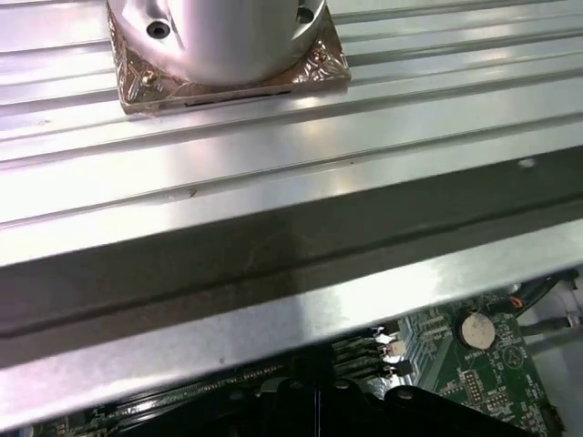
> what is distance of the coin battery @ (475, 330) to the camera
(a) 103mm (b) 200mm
(b)
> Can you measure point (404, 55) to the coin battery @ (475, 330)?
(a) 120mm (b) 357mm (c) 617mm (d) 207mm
(d)
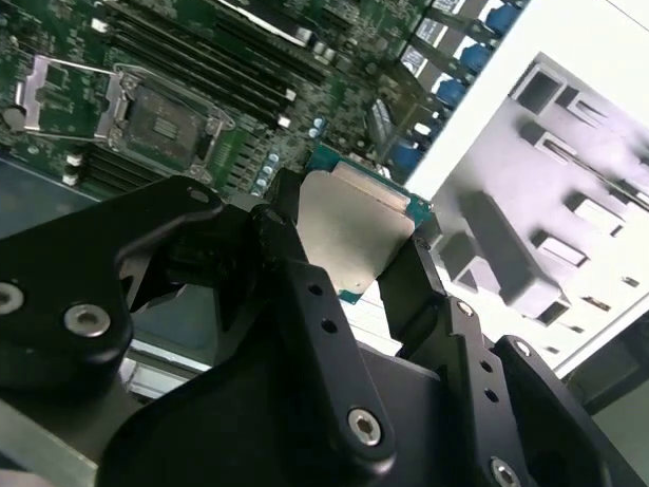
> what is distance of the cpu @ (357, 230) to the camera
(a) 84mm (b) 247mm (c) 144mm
(c)
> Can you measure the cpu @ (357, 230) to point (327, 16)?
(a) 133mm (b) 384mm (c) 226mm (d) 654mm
(c)
